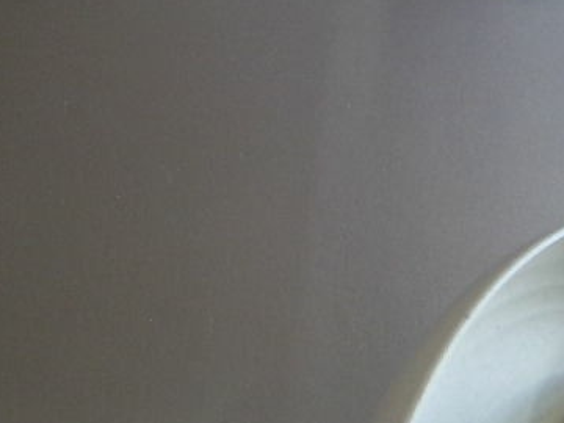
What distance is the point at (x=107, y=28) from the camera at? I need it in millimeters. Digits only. 342
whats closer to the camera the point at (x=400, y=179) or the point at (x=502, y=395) point at (x=502, y=395)
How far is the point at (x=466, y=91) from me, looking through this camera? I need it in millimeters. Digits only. 432
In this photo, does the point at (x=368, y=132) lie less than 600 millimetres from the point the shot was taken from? yes
